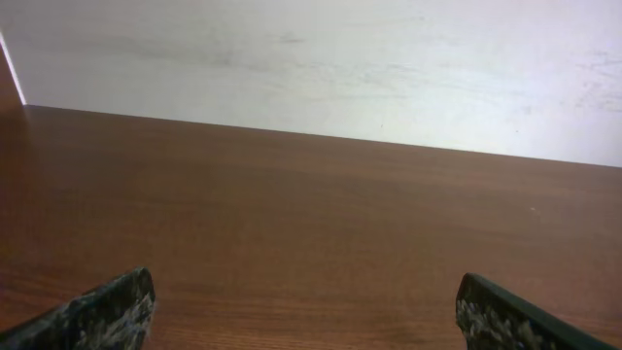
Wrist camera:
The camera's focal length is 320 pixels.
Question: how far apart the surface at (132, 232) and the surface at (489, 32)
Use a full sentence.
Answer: The 3D distance between the surface at (132, 232) and the surface at (489, 32) comes to 0.610 m.

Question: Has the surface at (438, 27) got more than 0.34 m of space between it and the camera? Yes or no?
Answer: Yes.

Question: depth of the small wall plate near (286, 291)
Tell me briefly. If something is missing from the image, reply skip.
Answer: skip

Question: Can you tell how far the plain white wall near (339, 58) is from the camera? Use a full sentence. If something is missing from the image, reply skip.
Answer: The picture puts the plain white wall near (339, 58) at a depth of 0.558 m.

